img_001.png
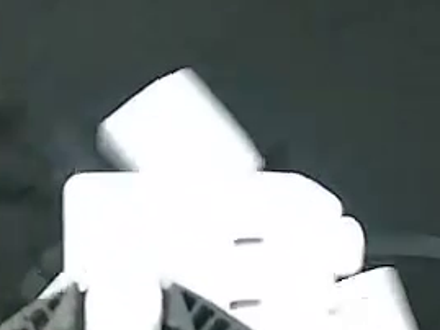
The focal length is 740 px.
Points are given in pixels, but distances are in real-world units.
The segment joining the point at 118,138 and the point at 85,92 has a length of 3 cm.
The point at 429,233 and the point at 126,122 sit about 13 cm from each other.
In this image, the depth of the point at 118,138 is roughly 27 cm.
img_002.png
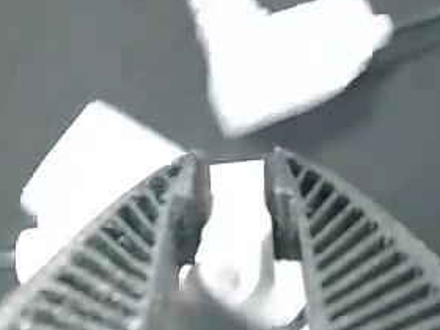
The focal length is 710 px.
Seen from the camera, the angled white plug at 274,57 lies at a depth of 23 cm.
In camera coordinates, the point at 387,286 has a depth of 10 cm.
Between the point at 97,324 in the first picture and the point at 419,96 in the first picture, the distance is 23 cm.
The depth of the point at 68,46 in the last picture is 27 cm.
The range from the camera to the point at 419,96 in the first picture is 32 cm.
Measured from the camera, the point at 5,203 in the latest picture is 25 cm away.
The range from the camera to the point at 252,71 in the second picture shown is 23 cm.
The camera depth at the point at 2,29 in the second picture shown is 27 cm.
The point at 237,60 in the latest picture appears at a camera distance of 23 cm.
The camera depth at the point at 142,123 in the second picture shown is 26 cm.
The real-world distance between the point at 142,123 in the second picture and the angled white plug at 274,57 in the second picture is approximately 5 cm.
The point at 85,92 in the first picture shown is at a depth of 29 cm.
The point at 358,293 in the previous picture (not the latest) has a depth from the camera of 26 cm.
